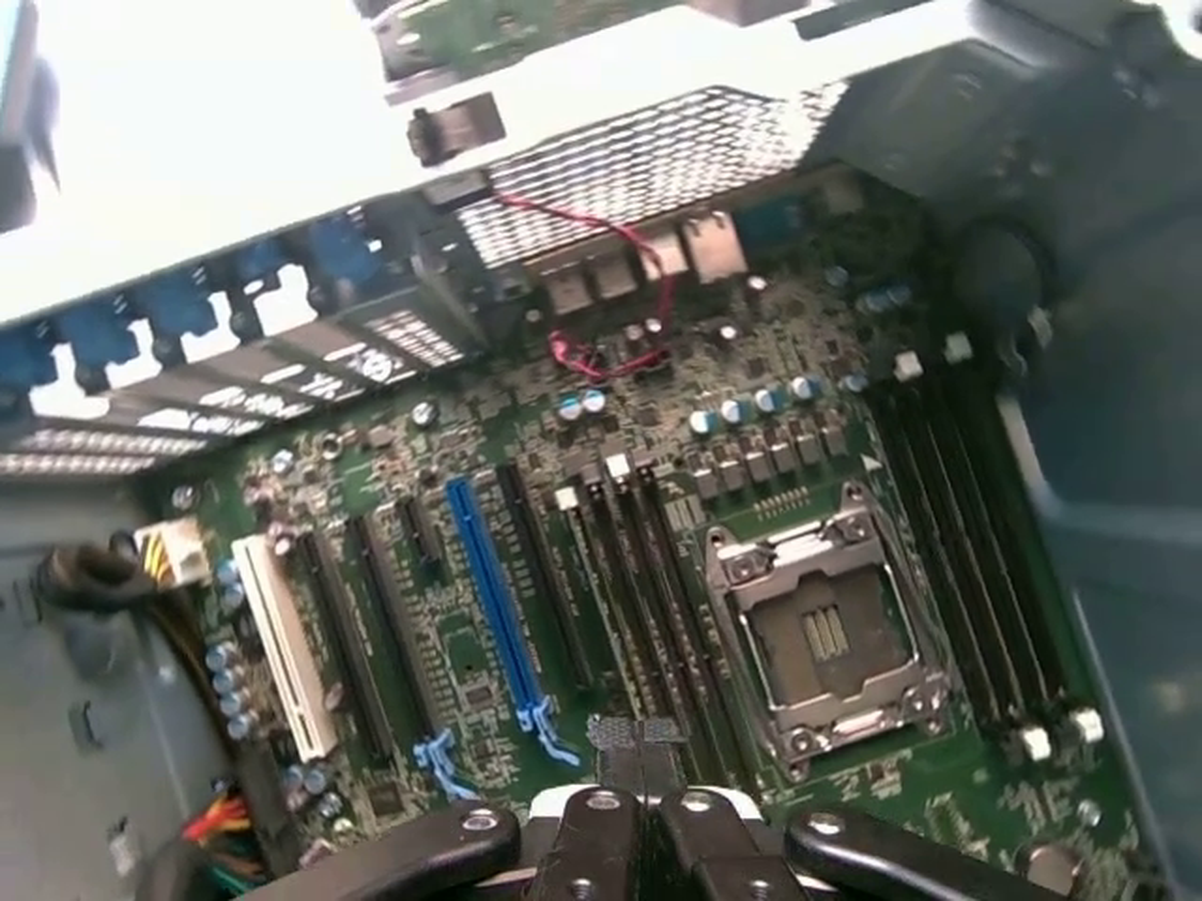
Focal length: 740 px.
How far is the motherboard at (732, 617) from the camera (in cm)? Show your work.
Actual span ≈ 31.2 cm
Edge pixels: (267, 779), (1030, 514)
Span in the image = √((1030 − 267)² + (779 − 514)²) = 808 px
Depth = focal length × actual span / span in the image = 740 × 31.2 / 808 = 28.6 cm
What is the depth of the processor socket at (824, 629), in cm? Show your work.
Actual span ≈ 8.4 cm
Edge pixels: (791, 529), (860, 738)
Span in the image = √((860 − 791)² + (738 − 529)²) = 220 px
Depth = focal length × actual span / span in the image = 740 × 8.4 / 220 = 28.3 cm
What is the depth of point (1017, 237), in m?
0.237
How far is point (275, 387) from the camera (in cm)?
23.3
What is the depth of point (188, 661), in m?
0.287
